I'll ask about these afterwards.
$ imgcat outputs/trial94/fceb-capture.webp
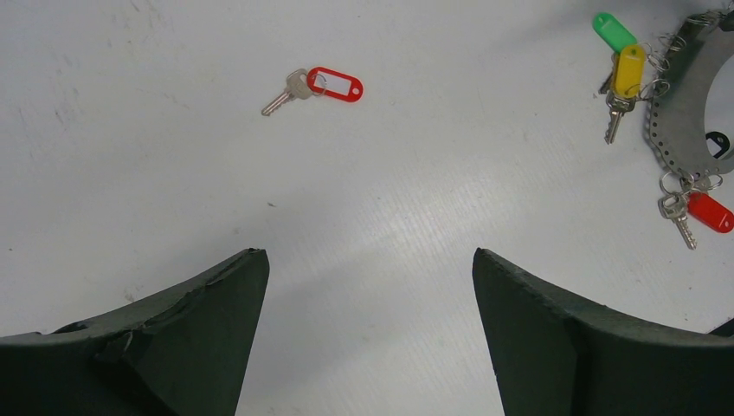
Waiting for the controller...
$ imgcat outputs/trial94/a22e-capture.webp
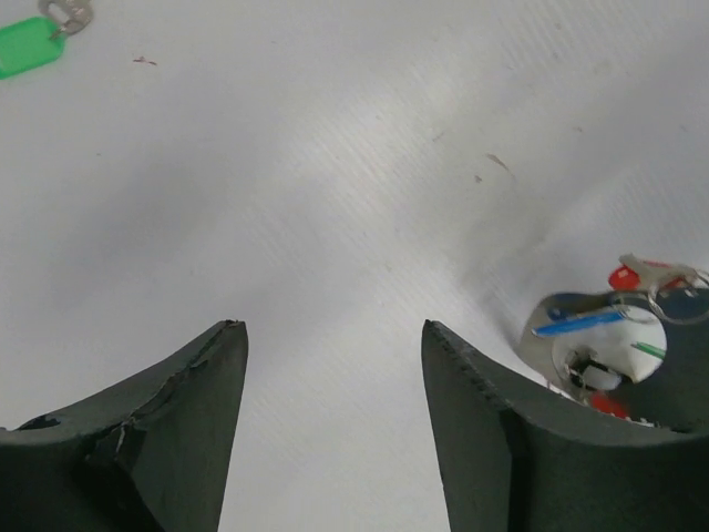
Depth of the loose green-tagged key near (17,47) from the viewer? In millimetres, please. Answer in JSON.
{"value_mm": 250}

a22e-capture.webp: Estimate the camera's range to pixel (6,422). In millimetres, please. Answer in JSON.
{"value_mm": 292}

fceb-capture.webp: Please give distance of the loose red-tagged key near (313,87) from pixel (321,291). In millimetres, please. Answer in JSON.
{"value_mm": 170}

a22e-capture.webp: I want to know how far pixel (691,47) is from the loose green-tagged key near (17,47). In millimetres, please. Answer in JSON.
{"value_mm": 393}

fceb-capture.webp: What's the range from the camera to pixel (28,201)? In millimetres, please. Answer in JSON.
{"value_mm": 300}

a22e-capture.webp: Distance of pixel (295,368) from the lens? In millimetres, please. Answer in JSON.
{"value_mm": 310}

